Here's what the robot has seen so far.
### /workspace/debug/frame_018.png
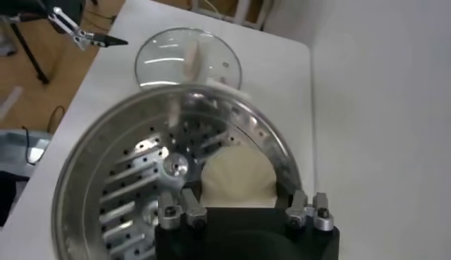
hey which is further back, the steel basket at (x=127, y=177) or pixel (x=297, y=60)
pixel (x=297, y=60)
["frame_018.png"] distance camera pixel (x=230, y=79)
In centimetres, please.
about 64.0 centimeters
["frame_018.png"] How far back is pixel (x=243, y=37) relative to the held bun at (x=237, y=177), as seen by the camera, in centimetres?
about 49.8 centimeters
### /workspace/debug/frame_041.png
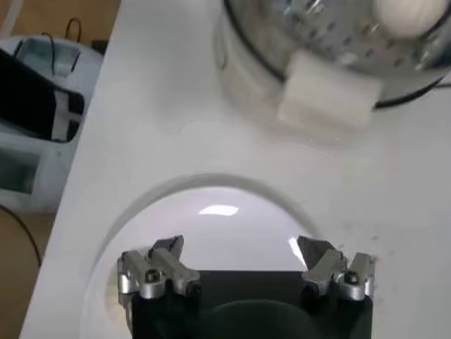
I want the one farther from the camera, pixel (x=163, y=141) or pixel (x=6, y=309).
pixel (x=6, y=309)
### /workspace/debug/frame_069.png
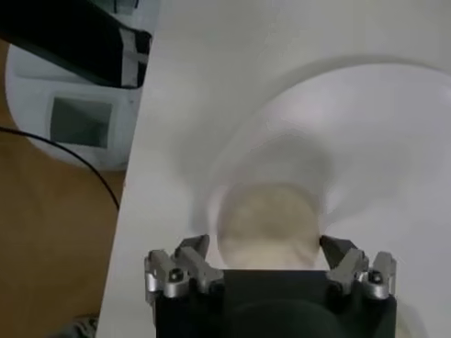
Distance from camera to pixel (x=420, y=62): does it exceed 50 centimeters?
no
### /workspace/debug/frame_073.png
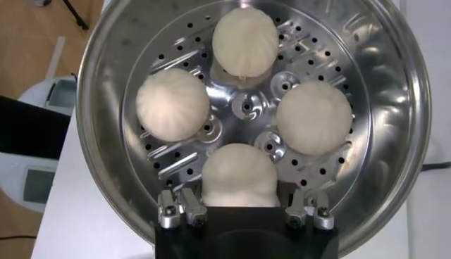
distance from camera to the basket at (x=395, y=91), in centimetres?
about 21.3 centimeters
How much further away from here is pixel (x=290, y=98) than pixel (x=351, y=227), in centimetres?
about 5.4 centimeters
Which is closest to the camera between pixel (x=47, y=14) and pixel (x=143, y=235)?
pixel (x=143, y=235)
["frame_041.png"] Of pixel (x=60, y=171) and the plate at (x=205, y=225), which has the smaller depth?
the plate at (x=205, y=225)
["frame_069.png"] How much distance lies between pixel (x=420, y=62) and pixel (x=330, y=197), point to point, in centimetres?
about 15.1 centimeters
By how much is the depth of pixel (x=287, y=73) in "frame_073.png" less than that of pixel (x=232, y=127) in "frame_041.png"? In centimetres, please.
18.2 centimeters
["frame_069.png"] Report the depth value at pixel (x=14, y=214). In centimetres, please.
about 113.1 centimeters
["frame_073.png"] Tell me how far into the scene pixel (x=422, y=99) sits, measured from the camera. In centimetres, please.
about 18.8 centimeters
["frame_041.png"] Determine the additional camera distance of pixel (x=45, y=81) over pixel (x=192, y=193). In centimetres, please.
about 48.9 centimeters
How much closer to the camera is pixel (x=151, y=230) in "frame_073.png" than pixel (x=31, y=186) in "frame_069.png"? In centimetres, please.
96.0 centimeters
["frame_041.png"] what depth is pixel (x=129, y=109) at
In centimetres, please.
about 44.8 centimeters
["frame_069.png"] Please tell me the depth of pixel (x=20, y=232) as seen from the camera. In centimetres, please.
about 112.0 centimeters
